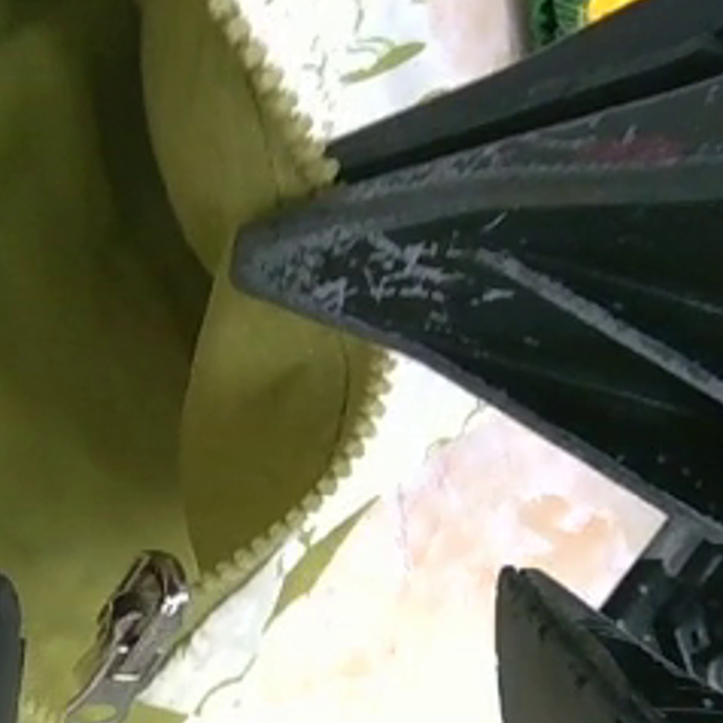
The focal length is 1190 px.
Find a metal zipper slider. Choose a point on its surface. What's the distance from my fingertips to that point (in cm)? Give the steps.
Where the fingertips would meet: at (259, 601), depth ≈ 14.9 cm
Metal zipper slider: at (138, 627), depth ≈ 18.2 cm
Forward = object depth − fingertip depth = 18.2 − 14.9 = 3.3 cm
Right of the fingertips ≈ -1.8 cm
Down from the fingertips ≈ 0.8 cm
Total distance = √(forward² + right² + down²) = √(3.3² + (-1.8)² + 0.8²) = 3.8 cm
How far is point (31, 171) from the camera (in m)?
0.246
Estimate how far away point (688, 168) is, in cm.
11.8
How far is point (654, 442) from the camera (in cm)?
15.7
